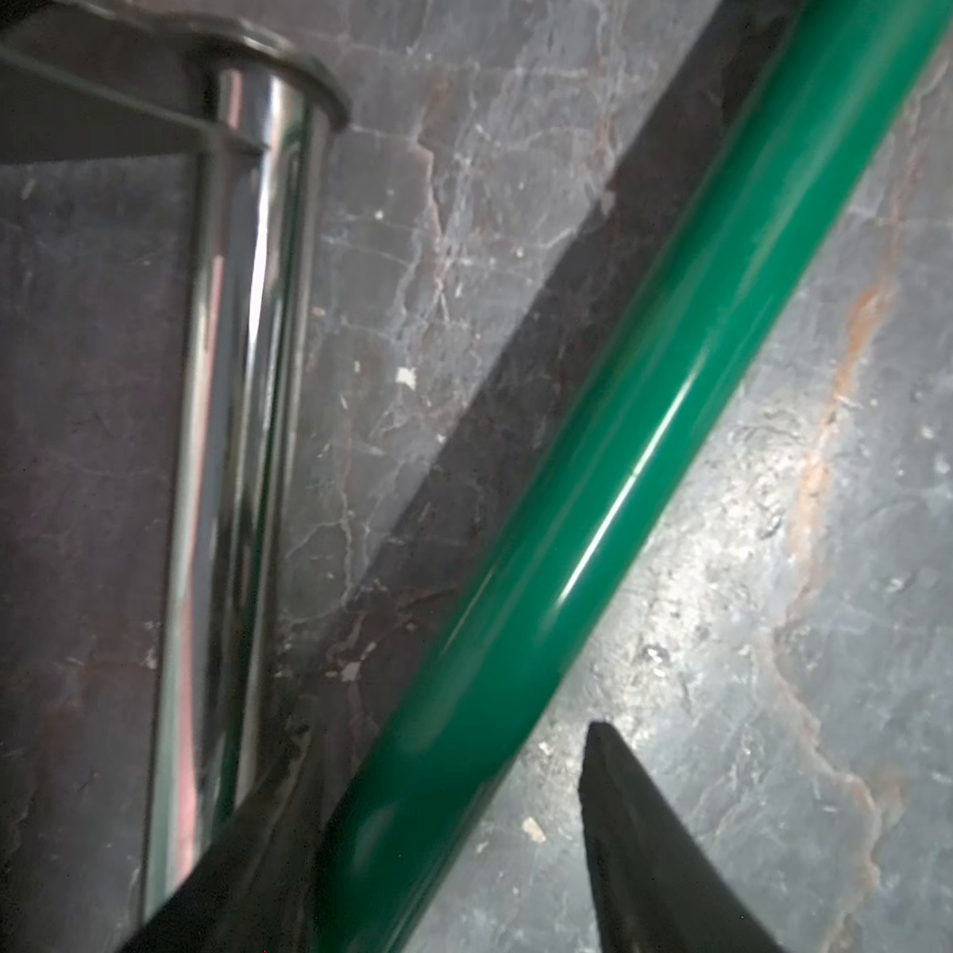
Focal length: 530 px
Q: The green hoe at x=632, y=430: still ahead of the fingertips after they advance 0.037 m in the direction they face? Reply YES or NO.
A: NO
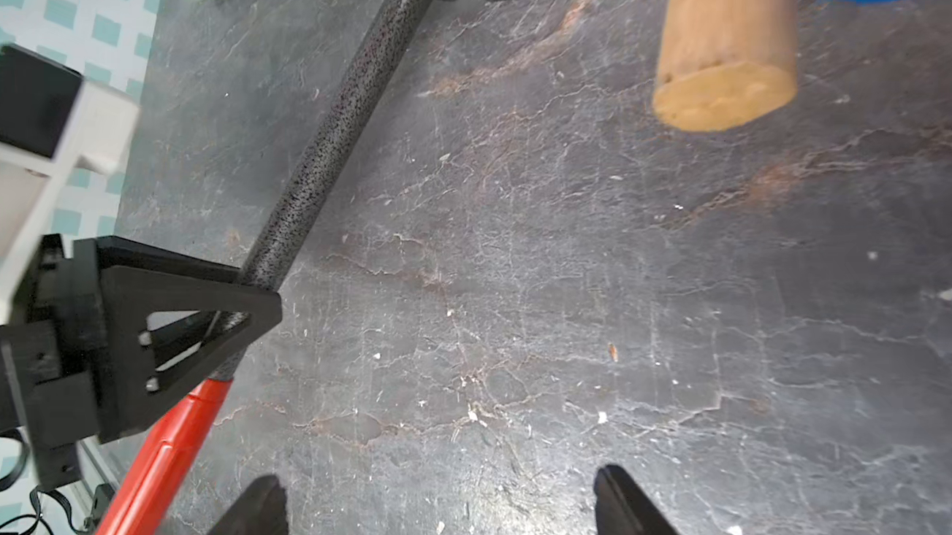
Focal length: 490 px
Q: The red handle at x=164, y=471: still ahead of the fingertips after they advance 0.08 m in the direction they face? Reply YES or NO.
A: YES
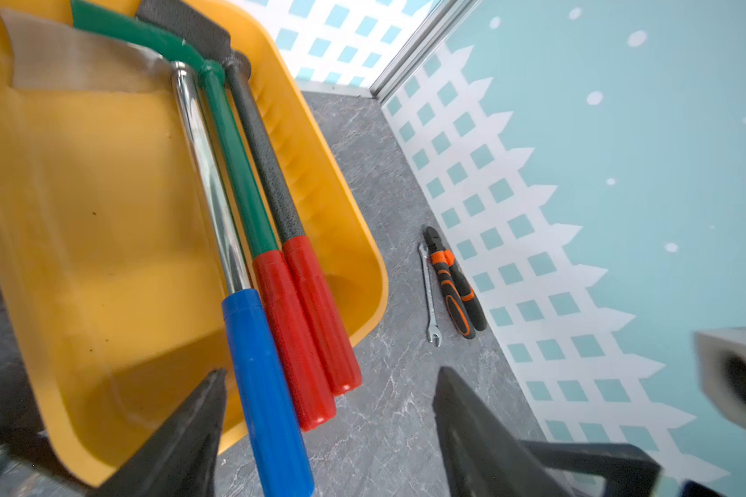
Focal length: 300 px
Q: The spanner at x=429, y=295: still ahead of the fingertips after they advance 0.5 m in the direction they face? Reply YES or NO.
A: NO
